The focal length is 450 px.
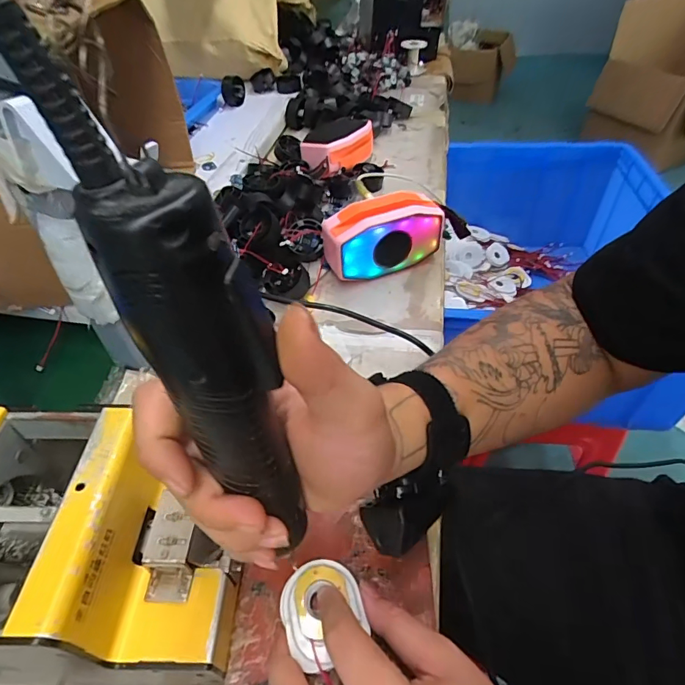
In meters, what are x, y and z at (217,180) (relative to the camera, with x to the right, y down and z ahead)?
(-0.200, -0.260, 0.719)

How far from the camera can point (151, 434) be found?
18.1cm

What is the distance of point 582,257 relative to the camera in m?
0.990

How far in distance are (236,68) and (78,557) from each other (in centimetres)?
103.5

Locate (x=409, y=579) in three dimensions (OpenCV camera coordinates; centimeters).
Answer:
(4.5, 15.9, 30.1)

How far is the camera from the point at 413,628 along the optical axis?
10.40 inches

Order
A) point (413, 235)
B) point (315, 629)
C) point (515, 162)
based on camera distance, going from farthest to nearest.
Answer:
point (515, 162)
point (413, 235)
point (315, 629)

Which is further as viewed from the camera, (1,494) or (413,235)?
(413,235)

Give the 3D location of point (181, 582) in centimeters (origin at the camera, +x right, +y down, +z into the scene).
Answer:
(-9.5, 14.2, 26.6)

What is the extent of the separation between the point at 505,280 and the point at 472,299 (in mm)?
125

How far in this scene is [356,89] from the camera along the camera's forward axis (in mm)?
979

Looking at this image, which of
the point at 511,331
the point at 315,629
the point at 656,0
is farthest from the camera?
the point at 656,0

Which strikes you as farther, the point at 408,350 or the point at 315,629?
the point at 408,350

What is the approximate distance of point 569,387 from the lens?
310 millimetres

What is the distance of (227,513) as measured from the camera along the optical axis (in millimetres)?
189

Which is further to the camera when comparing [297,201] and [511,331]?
[297,201]

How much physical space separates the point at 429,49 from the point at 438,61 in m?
0.052

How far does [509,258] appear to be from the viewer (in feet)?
3.061

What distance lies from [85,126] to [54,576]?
0.206 metres

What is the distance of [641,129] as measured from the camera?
87.06 inches

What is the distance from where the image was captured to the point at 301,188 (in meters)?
0.660

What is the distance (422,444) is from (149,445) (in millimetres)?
142
